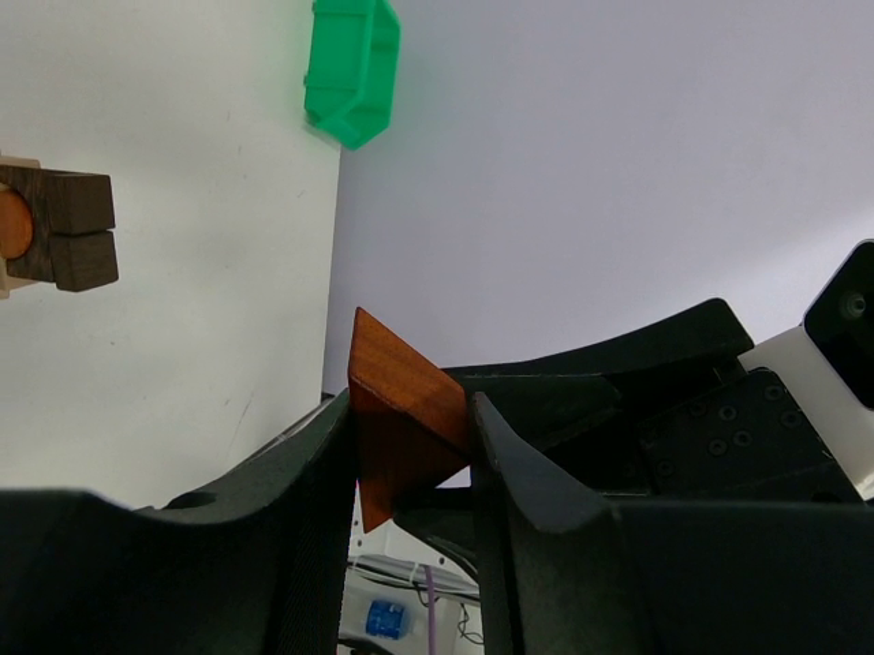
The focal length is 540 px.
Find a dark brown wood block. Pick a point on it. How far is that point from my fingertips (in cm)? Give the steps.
Where the fingertips would meet: pixel (413, 394), depth ≈ 14.9 cm
Dark brown wood block: pixel (83, 259), depth ≈ 28.5 cm
Forward = object depth - fingertip depth = 28.5 - 14.9 = 13.6 cm
Right of the fingertips ≈ -18.3 cm
Down from the fingertips ≈ -5.6 cm
Distance = sqrt(forward^2 + right^2 + down^2) = sqrt(13.6^2 + (-18.3)^2 + (-5.6)^2) = 23.5 cm
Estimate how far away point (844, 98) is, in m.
0.69
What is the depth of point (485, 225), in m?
0.83
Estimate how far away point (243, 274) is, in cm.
60.1
